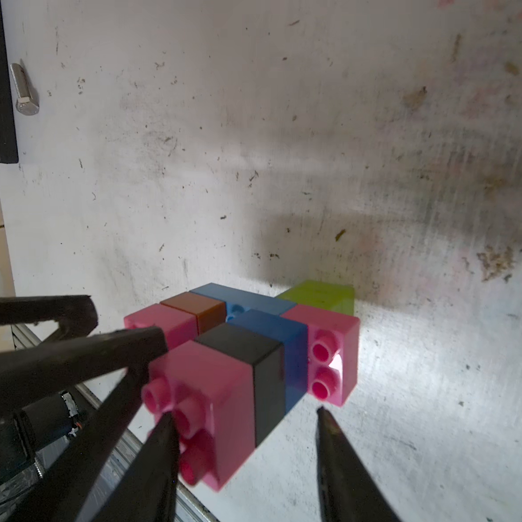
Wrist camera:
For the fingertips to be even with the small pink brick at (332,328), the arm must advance 38 mm.
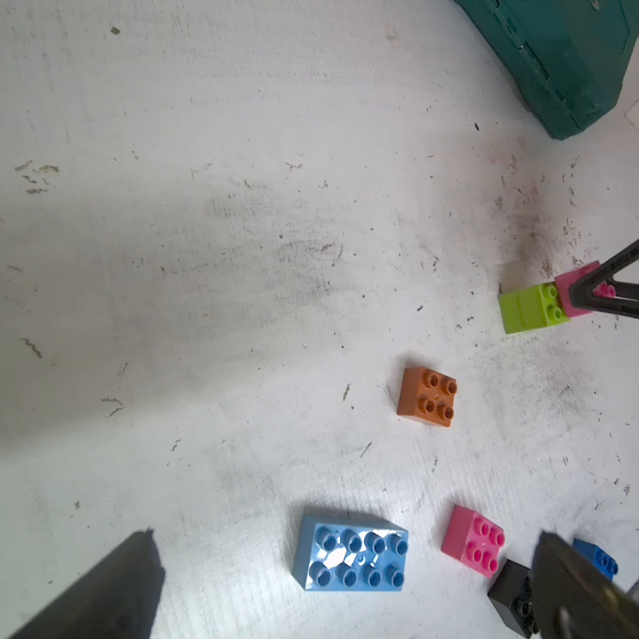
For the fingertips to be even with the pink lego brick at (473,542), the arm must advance 106 mm.
